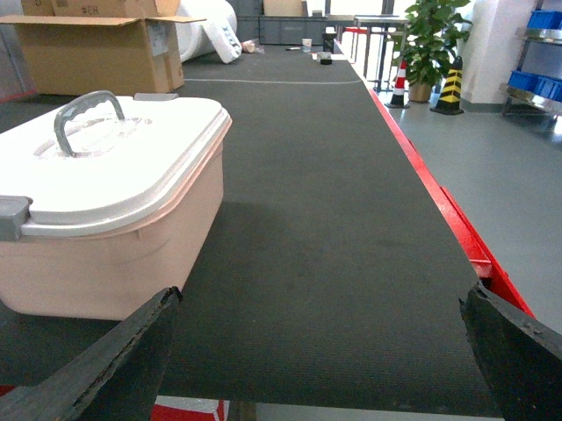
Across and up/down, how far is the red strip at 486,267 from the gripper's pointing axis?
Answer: 25.0 centimetres right, 21.7 centimetres down
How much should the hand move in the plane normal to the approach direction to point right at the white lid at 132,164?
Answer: 15.3 centimetres left, 4.7 centimetres down
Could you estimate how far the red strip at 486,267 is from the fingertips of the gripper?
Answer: 44.2 centimetres
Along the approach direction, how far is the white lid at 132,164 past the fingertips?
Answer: 22.1 centimetres
